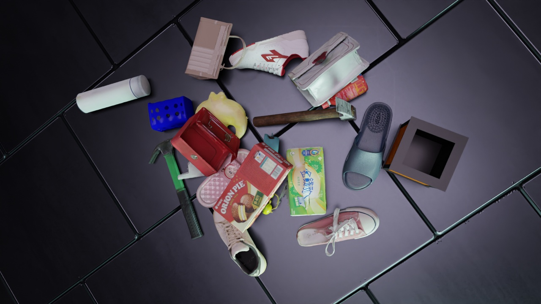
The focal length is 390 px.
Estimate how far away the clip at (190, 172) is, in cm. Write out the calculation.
Edge pixels: (177, 176), (204, 176)
Physical span parallel to the image plane ≈ 8.0 cm
Span in the image = 204 − 177 = 27 px
Distance = focal length × physical span / span in the image = 390 × 8.0 / 27 = 115.6 cm
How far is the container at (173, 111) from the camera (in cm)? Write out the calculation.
Edge pixels: (149, 118), (193, 109)
Physical span parallel to the image plane ≈ 14.0 cm
Span in the image = √((193 − 149)² + (118 − 109)²) = 45 px
Distance = focal length × physical span / span in the image = 390 × 14.0 / 45 = 121.3 cm
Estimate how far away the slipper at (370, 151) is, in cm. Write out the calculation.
Edge pixels: (387, 104), (351, 189)
Physical span parallel to the image plane ≈ 25.8 cm
Span in the image = √((387 − 351)² + (189 − 104)²) = 92 px
Distance = focal length × physical span / span in the image = 390 × 25.8 / 92 = 109.4 cm
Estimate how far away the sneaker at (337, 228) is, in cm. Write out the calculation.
Edge pixels: (302, 246), (372, 210)
Physical span parallel to the image plane ≈ 22.0 cm
Span in the image = √((372 − 302)² + (246 − 210)²) = 79 px
Distance = focal length × physical span / span in the image = 390 × 22.0 / 79 = 108.6 cm
